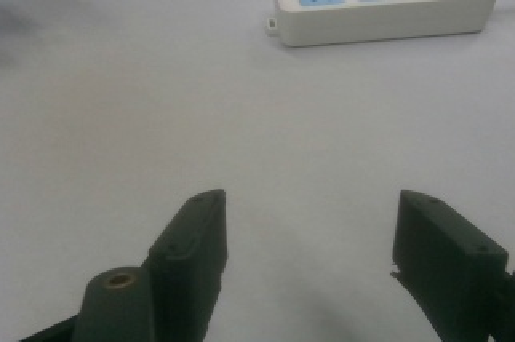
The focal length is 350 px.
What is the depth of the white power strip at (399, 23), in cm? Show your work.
Real span ≈ 17.3 cm
Opposite edges: (267, 23), (485, 23)
Apparent span = 485 − 267 = 218 px
Distance = focal length × real span ÷ apparent span = 350 × 17.3 ÷ 218 = 27.8 cm
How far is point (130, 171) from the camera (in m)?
0.193
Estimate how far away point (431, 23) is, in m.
0.266
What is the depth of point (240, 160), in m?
0.196
